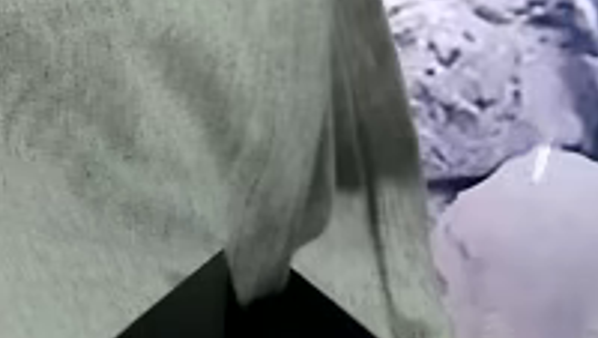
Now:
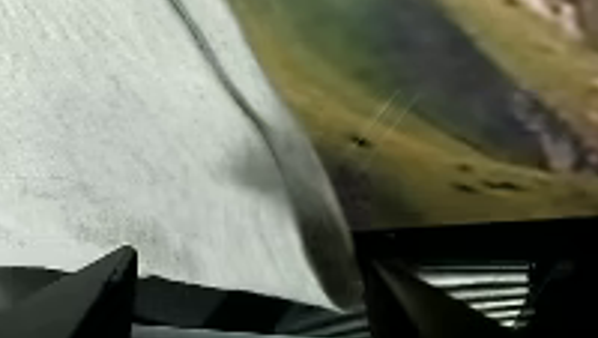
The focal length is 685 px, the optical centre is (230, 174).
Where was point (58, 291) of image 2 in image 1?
on the gripper
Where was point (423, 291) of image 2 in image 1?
on the gripper
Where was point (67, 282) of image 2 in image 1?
on the gripper
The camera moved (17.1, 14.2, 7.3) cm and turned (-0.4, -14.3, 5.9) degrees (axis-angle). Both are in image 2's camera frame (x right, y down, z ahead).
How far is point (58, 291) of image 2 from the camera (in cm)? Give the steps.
Same point in image 1: it moves with the camera, so can't triangulate
Depth ≈ 13.4 cm
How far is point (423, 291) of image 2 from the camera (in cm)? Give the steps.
Same point in image 1: it moves with the camera, so can't triangulate
Depth ≈ 13.7 cm
